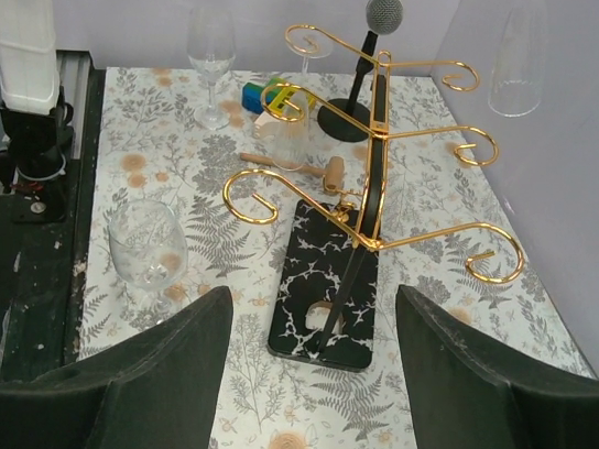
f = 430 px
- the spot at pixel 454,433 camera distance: 8.4 centimetres
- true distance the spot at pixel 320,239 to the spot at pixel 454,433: 58.0 centimetres
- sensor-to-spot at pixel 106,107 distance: 79.2 centimetres
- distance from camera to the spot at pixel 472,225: 36.3 centimetres
